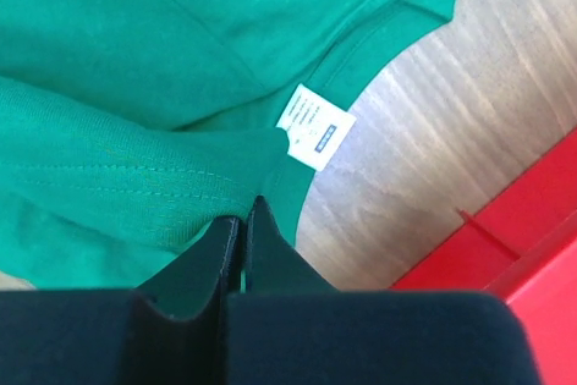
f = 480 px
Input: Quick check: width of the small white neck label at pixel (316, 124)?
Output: 3.0 centimetres
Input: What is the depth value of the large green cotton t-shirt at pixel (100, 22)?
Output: 20.5 centimetres
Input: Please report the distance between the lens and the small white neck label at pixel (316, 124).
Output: 22.5 centimetres
